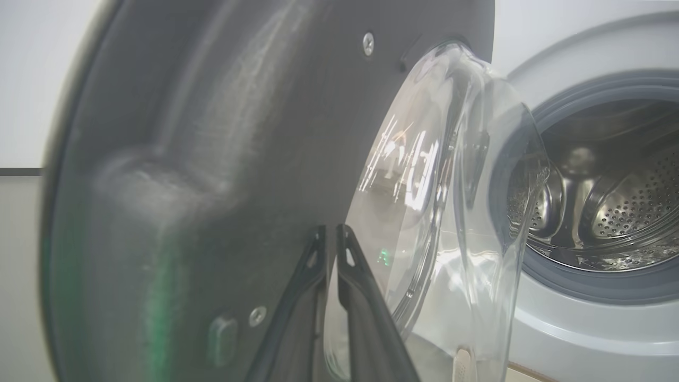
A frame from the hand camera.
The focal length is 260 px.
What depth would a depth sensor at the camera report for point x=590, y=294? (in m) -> 0.402
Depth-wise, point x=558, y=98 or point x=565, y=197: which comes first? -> point x=558, y=98
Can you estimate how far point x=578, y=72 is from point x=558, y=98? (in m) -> 0.037
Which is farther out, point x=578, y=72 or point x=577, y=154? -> point x=577, y=154
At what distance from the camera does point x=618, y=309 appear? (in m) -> 0.384
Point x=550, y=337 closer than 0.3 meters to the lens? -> No
